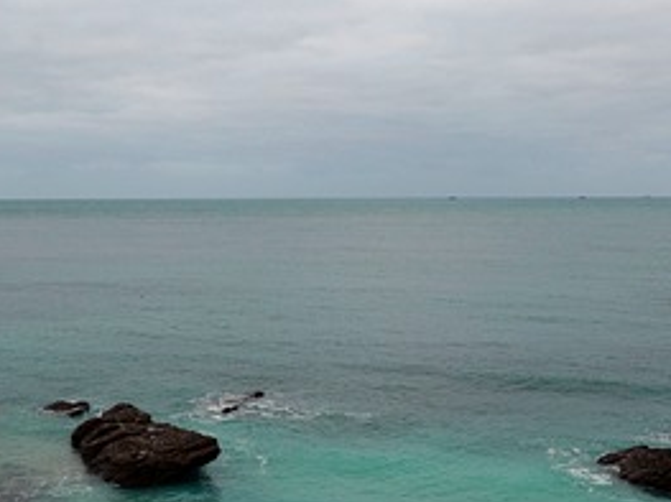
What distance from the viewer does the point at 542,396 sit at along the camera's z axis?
4445cm

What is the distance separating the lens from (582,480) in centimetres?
3239

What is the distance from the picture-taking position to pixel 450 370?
49.9m

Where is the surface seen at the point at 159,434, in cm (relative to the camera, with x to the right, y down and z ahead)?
(-627, 654, 3223)

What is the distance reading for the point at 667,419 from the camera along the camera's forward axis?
40.8 meters

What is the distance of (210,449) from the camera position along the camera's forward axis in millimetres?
32228

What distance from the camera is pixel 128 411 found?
3537 centimetres

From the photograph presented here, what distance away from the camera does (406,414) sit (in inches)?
1632

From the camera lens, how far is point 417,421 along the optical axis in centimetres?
4018

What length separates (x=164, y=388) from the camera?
45.2 meters

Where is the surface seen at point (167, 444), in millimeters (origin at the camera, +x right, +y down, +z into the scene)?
(-5843, 6729, 31397)

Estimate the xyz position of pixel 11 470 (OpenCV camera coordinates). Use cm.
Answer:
(-1158, 782, 3163)
